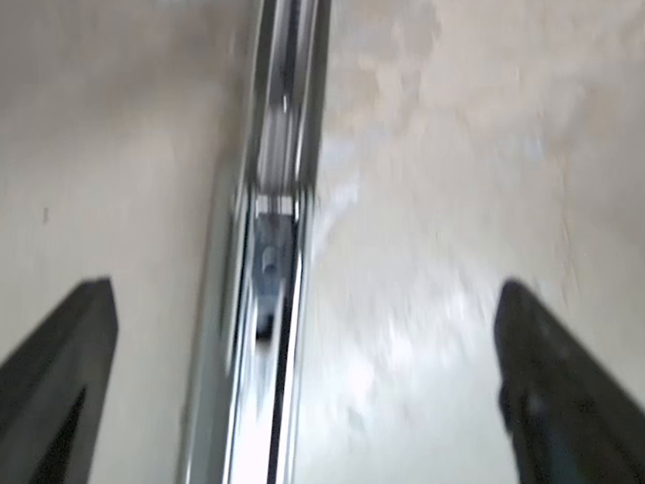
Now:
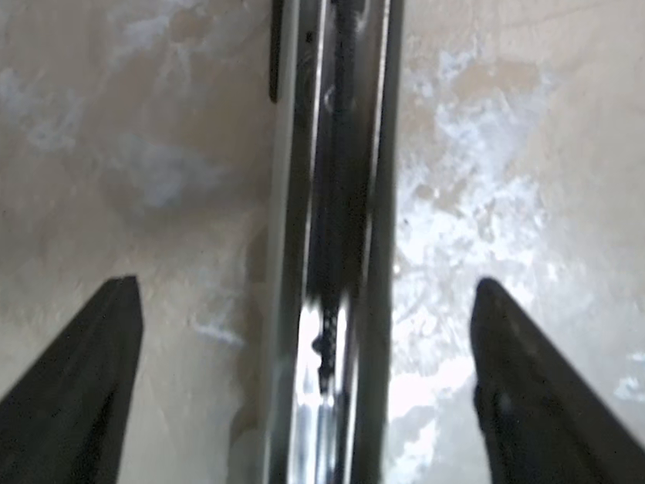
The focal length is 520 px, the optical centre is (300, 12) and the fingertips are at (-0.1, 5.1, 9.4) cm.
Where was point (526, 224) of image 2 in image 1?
[425, 37]
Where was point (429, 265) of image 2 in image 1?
[359, 59]
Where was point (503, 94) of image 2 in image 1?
out of view
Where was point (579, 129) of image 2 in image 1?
out of view
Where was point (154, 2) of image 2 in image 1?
out of view
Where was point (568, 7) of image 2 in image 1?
out of view
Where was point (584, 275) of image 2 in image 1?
[464, 77]
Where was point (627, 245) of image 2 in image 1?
[494, 58]
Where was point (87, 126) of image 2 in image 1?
out of view
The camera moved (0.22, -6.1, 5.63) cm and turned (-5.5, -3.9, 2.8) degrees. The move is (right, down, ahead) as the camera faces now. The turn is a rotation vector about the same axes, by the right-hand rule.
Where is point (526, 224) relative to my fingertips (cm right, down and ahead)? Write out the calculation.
Match in image 1: (425, 37)
Lens distortion: small
With the camera's turn undone = (425, 37) rotated by (5.5, 3.9, -2.8) degrees = (463, -20)
Parallax in y = -20 - 224 = -244 px
Pixels from centre = -20 - 12 = -32 px
Depth = (focal length * move down - pixels from centre * move ahead) / parallax = (520 * (-6.1) - (-32) * 5.63) / (-244) = (-3172 - (-180.16)) / (-244) = -2991.84 / (-244) = 12.3 cm
Right of the camera: about 5.4 cm
Down from the camera: about 4.7 cm
From the fingertips = (right, down, depth) - fingertips = (5.4, 4.7, 12.3) - (-0.1, 5.1, 9.4) = (5.5, -0.4, 2.9) cm
Between the fingers? no
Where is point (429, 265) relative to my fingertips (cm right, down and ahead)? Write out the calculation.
Match in image 1: (359, 59)
Lens distortion: small
With the camera's turn undone = (359, 59) rotated by (5.5, 3.9, -2.8) degrees = (396, 5)
Parallax in y = 5 - 265 = -260 px
Pixels from centre = 5 - 12 = -7 px
Depth = (focal length * move down - pixels from centre * move ahead) / parallax = (520 * (-6.1) - (-7) * 5.63) / (-260) = (-3172 - (-39.41)) / (-260) = -3132.59 / (-260) = 12.0 cm
Right of the camera: about 3.0 cm
Down from the camera: about 5.5 cm
From the fingertips = (right, down, depth) - fingertips = (3.0, 5.5, 12.0) - (-0.1, 5.1, 9.4) = (3.1, 0.4, 2.6) cm
Between the fingers? no
